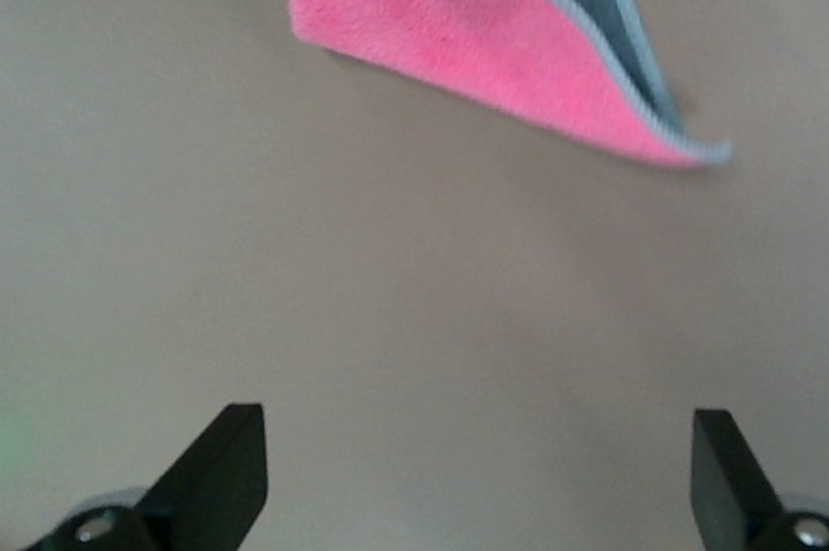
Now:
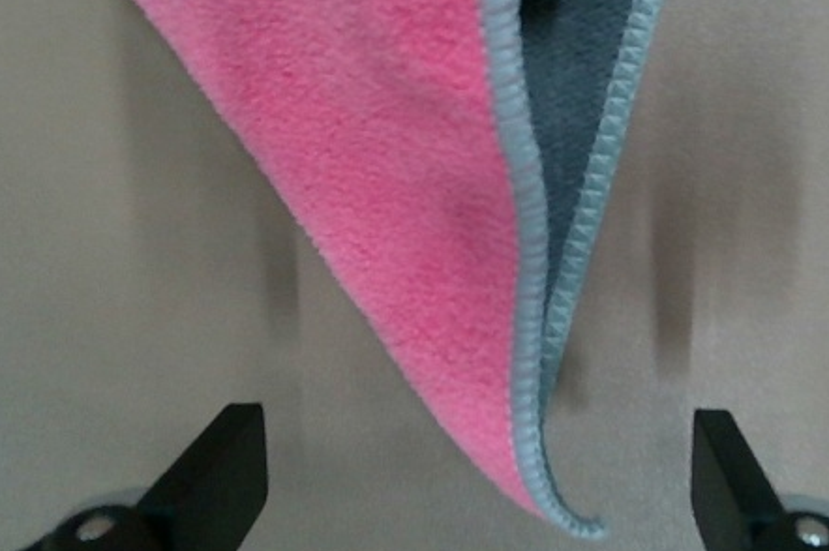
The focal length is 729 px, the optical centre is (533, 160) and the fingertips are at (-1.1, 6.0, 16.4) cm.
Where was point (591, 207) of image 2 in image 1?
[625, 5]
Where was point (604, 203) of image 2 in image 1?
[631, 0]
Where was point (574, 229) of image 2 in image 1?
[625, 23]
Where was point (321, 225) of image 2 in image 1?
[505, 98]
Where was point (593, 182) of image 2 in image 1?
out of view
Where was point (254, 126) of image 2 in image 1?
[445, 75]
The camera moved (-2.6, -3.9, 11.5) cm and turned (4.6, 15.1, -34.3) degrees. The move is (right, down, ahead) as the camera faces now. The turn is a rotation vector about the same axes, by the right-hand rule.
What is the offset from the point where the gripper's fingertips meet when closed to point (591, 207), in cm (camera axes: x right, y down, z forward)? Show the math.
Same point in image 1: (625, 5)
Lens distortion: small
Without the rotation = (625, 5) rotated by (-4.6, -15.1, 34.3) degrees = (496, 85)
Disparity in y = 85 - 207 = -122 px
Pixels from centre = 85 - 160 = -75 px
Depth = (focal length · move down - pixels from centre · move ahead) / disparity = (729 · (-3.9) - (-75) · 11.5) / (-122) = (-2843.1 - (-862.5)) / (-122) = -1980.6 / (-122) = 16.2 cm
Right of the camera = (x - centre x) · depth / focal length = (591 - 533) · 16.2 / 729 = 1.3 cm
Down from the camera = (y - centre y) · depth / focal length = (207 - 160) · 16.2 / 729 = 1.0 cm
Offset = (right, down, depth) - fingertips = (1.3, 1.0, 16.2) - (-1.1, 6.0, 16.4) = (2.4, -5.0, -0.2) cm
Between the fingers? no
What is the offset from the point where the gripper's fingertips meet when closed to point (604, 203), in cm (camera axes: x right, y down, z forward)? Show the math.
Same point in image 1: (631, 0)
Lens distortion: small
Without the rotation = (631, 0) rotated by (-4.6, -15.1, 34.3) degrees = (504, 85)
Disparity in y = 85 - 203 = -118 px
Pixels from centre = 85 - 160 = -75 px
Depth = (focal length · move down - pixels from centre · move ahead) / disparity = (729 · (-3.9) - (-75) · 11.5) / (-118) = (-2843.1 - (-862.5)) / (-118) = -1980.6 / (-118) = 16.8 cm
Right of the camera = (x - centre x) · depth / focal length = (604 - 533) · 16.8 / 729 = 1.6 cm
Down from the camera = (y - centre y) · depth / focal length = (203 - 160) · 16.8 / 729 = 1.0 cm
Offset = (right, down, depth) - fingertips = (1.6, 1.0, 16.8) - (-1.1, 6.0, 16.4) = (2.7, -5.0, 0.4) cm
Between the fingers? no
